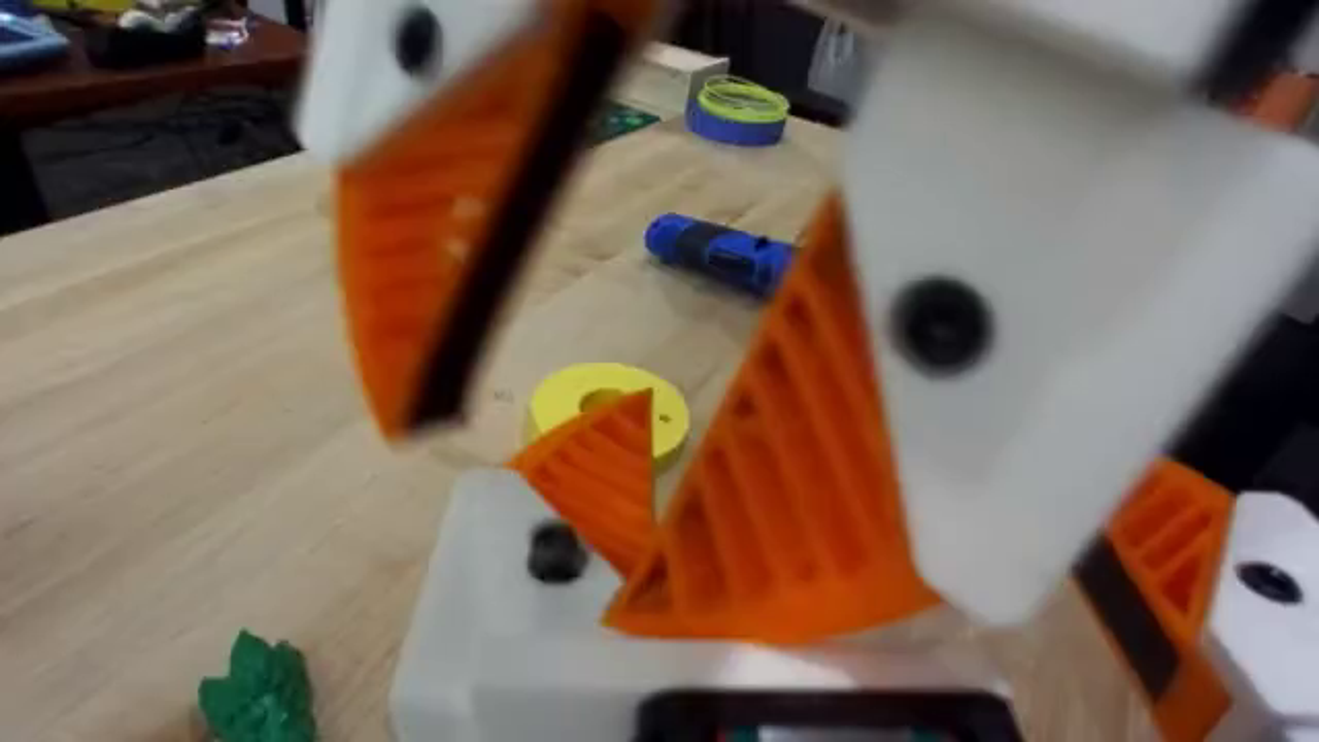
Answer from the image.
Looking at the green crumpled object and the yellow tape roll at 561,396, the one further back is the yellow tape roll.
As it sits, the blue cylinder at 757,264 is 4 cm tall.
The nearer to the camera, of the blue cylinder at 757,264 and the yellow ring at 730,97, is the blue cylinder.
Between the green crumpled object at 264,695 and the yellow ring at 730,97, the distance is 82 cm.
